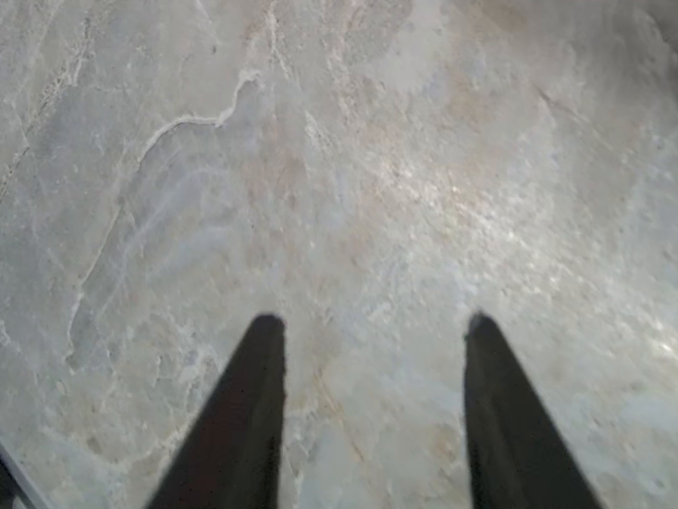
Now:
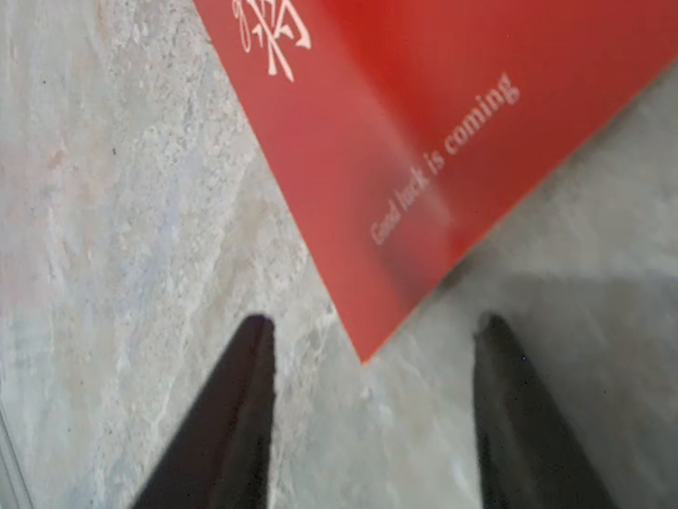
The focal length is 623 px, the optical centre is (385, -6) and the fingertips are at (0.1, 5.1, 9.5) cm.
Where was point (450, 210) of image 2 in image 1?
out of view
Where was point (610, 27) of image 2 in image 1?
out of view
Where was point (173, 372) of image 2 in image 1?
[0, 15]
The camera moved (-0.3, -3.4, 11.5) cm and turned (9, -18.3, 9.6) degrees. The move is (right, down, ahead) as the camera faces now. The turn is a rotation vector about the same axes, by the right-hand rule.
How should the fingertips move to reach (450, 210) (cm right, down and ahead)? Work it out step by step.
Match in image 1: out of view, so can't triangulate
Estimated depth ≈ 9.9 cm
Right of the camera ≈ 1.0 cm
Down from the camera ≈ 3.2 cm
From the fingertips = (right, down, depth) - fingertips = (1.0, 3.2, 9.9) - (0.1, 5.1, 9.5) = (0.9, -1.9, 0.4) cm
Would the fingertips close on that exact spot? maybe
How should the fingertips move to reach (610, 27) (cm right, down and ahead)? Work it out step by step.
Match in image 1: out of view, so can't triangulate
Estimated depth ≈ 8.1 cm
Right of the camera = (x - centre x) * depth / focal length = (610 - 385) * 8.1 / 623 = 2.9 cm
Down from the camera = (y - centre y) * depth / focal length = (27 - (-6)) * 8.1 / 623 = 0.4 cm
From the fingertips = (right, down, depth) - fingertips = (2.9, 0.4, 8.1) - (0.1, 5.1, 9.5) = (2.8, -4.7, -1.4) cm
Would the fingertips close on that exact spot? no
